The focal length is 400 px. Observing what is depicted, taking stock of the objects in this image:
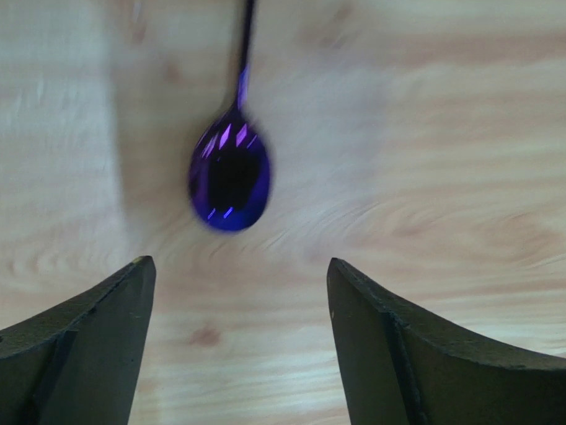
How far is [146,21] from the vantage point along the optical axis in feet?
0.53

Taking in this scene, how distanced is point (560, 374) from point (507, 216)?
0.22 metres

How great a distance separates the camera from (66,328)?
0.08 m

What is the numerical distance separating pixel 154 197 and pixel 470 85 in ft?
0.54

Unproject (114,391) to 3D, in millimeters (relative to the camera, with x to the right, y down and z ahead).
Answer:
(-44, 47, 100)

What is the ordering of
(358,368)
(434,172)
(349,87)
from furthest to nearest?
(434,172) > (349,87) > (358,368)

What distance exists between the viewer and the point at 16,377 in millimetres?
54

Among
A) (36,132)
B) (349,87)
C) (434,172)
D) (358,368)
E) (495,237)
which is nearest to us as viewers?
(358,368)

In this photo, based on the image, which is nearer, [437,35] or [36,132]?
[36,132]

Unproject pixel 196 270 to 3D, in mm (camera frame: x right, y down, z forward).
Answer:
(-46, 31, 210)

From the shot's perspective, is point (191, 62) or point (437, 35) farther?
point (437, 35)

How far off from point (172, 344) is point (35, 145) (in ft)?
0.42

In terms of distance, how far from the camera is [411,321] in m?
0.09

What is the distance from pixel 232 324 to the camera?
227 mm

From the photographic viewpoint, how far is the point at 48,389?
0.06 metres

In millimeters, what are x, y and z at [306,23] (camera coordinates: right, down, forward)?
(10, -82, 178)

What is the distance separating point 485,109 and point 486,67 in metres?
0.02

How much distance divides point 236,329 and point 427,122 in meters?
0.15

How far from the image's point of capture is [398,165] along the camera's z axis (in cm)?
21.3

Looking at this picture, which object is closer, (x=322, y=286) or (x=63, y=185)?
(x=63, y=185)

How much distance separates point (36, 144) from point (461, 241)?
22.7 centimetres

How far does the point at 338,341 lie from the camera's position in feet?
0.44

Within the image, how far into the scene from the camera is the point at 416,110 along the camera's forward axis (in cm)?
20.4
